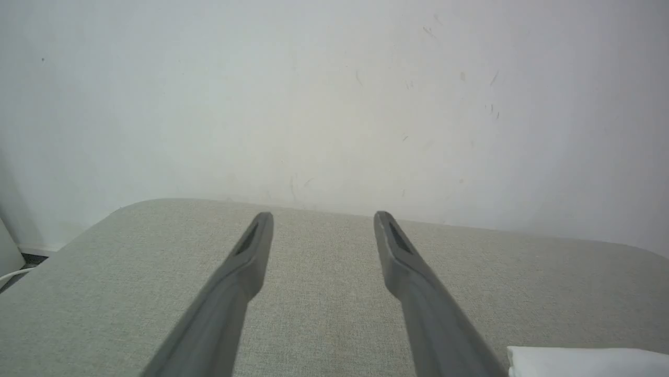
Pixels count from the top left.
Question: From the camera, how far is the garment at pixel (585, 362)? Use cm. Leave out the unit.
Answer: 18.0

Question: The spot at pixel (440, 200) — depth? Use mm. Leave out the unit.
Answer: 623

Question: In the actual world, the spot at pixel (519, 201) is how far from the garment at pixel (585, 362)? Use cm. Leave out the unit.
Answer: 52.1

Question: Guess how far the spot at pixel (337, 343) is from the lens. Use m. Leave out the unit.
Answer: 0.231

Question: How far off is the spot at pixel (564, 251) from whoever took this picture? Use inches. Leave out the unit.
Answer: 16.9

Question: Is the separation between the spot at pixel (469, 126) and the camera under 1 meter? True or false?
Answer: true

